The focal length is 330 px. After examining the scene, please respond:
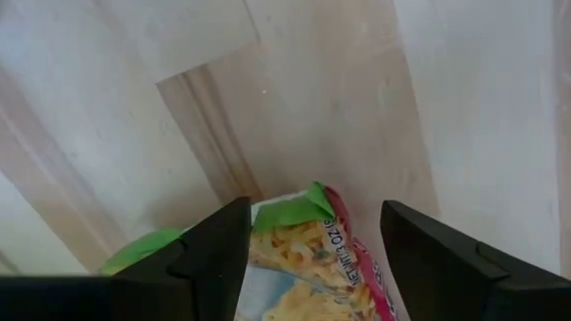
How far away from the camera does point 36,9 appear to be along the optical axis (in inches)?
4.36

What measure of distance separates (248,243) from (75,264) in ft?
0.395

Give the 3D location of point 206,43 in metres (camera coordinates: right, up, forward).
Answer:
(-0.027, 0.040, 0.112)

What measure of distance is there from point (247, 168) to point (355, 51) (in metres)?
0.061

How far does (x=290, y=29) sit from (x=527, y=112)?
0.088 meters

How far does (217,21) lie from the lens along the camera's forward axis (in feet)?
0.354

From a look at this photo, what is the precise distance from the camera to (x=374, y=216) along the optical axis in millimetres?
139

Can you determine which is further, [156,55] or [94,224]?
[94,224]

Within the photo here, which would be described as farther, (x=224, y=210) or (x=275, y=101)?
(x=275, y=101)

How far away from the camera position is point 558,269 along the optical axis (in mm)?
144

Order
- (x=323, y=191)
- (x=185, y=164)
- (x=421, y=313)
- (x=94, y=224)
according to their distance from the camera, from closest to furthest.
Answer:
1. (x=421, y=313)
2. (x=323, y=191)
3. (x=185, y=164)
4. (x=94, y=224)

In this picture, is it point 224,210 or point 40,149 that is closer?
point 224,210

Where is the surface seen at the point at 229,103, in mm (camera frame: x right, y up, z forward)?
(-21, 21, 121)

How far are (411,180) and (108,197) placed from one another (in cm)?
13.1

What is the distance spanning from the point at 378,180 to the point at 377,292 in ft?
0.140

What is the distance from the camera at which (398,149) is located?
124mm

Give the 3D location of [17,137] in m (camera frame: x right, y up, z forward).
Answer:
(-0.112, 0.010, 0.136)

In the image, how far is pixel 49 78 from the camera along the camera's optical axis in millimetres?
122

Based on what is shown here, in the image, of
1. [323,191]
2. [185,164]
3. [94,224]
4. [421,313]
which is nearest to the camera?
[421,313]

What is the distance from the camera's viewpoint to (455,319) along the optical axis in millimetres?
67

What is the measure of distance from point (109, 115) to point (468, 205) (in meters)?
0.149

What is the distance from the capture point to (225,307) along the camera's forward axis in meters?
0.079

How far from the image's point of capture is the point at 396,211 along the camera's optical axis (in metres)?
0.092
